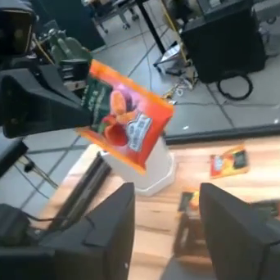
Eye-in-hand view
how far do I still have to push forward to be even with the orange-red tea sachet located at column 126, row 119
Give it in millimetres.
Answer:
Close to 105 mm.
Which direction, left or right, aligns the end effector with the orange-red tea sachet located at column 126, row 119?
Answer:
I'm going with left.
